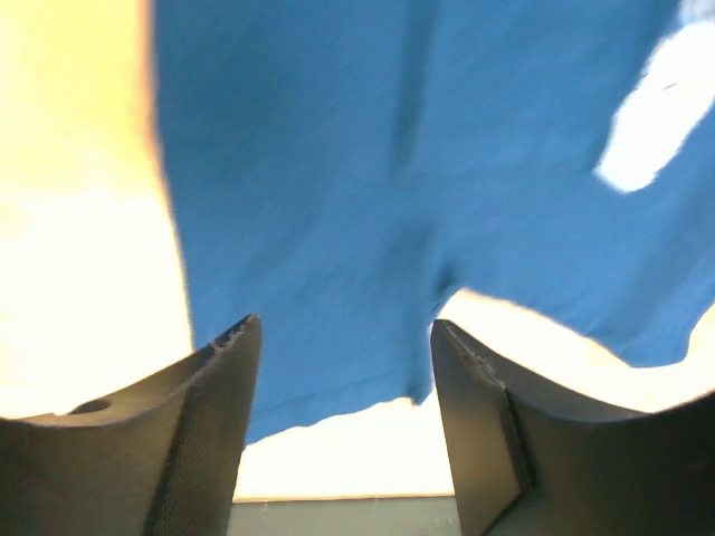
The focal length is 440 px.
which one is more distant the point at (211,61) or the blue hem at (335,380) blue hem at (335,380)
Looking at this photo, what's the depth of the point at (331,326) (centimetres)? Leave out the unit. 26.7
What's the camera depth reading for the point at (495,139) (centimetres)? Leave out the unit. 25.6
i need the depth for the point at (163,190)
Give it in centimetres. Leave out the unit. 19.1
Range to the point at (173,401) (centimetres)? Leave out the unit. 7.7
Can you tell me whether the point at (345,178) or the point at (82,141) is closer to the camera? point at (82,141)
